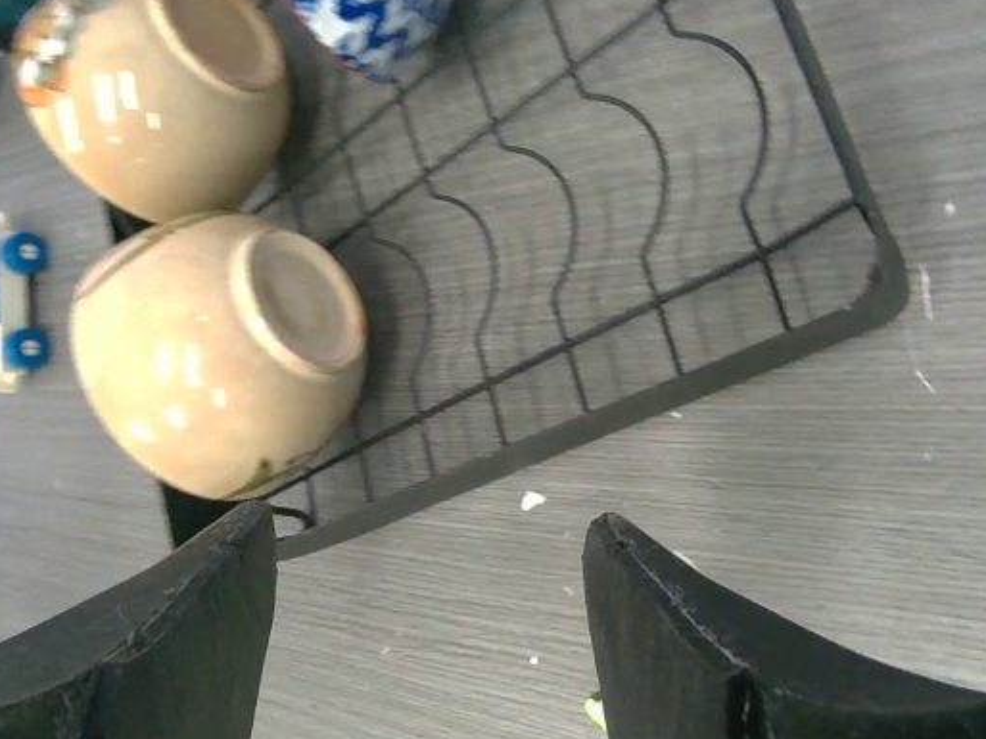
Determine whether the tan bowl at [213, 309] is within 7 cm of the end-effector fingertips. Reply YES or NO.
NO

